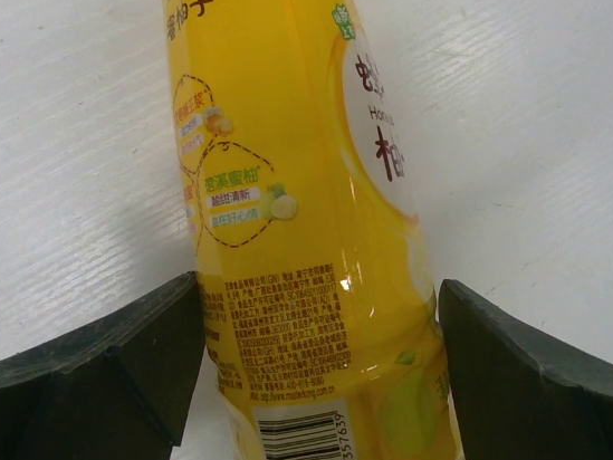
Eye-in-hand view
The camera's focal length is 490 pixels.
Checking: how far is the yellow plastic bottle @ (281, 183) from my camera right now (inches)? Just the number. 4.3
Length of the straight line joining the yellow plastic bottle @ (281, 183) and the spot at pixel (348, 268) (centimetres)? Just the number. 2.4
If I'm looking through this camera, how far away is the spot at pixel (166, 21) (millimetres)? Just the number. 127
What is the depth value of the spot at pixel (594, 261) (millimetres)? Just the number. 191
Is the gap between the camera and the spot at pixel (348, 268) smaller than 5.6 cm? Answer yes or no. no
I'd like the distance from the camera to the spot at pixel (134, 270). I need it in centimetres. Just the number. 16.6
